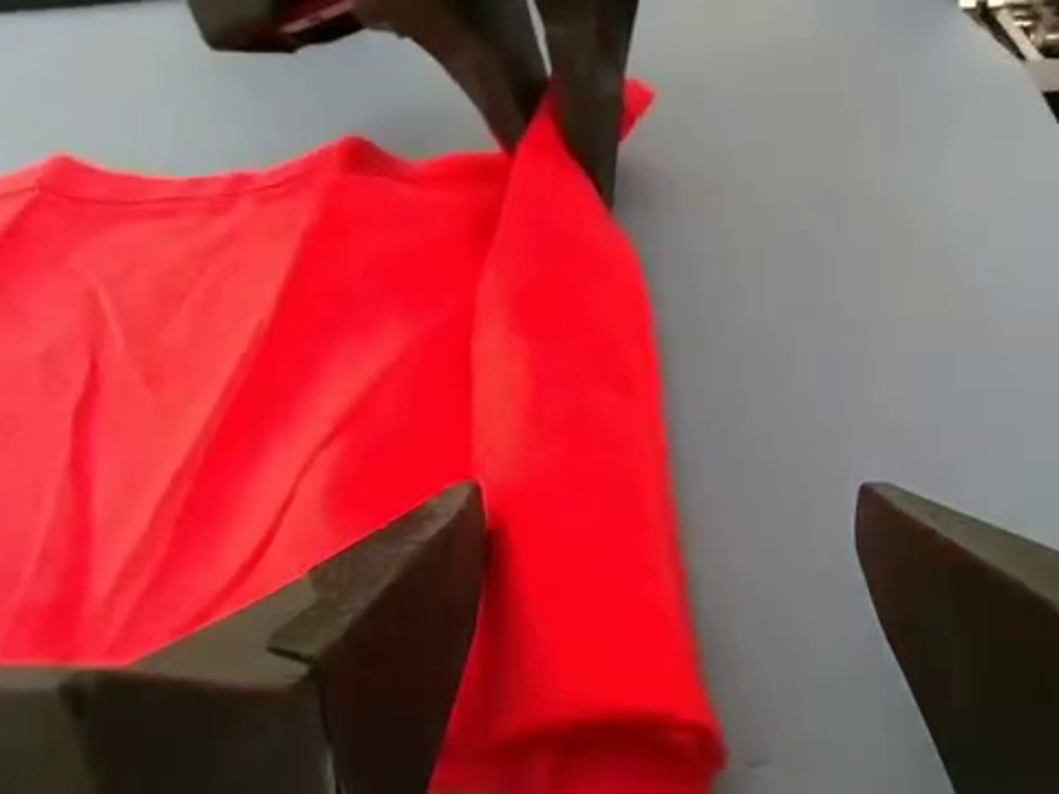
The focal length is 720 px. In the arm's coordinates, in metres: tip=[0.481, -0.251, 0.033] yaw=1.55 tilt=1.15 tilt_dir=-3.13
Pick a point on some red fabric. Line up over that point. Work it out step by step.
Red fabric: pixel (98, 437)
Where the gripper would land: (672, 634)
Offset right in the image: about -0.141 m
Offset up in the image: about 0.058 m
Image right, in the arm's axes = (cos(yaw), sin(yaw)) = (cos(1.55), sin(1.55)) = (0.021, 1.000)
Image up, in the arm's axes = (-sin(yaw), cos(yaw)) = (-1.000, 0.021)
Move = offset right * image right + offset up * image up = -0.141 * (0.021, 1.000) + 0.058 * (-1.000, 0.021) = (-0.061, -0.140) m
Goal = tip + move = (0.481, -0.251) + (-0.061, -0.140) = (0.420, -0.391) m
Distance to move = sqrt((-0.061)^2 + (-0.140)^2) = 0.153 m
Lined up to begin with (within 0.02 m)? 0.153 >= 0.02, so no
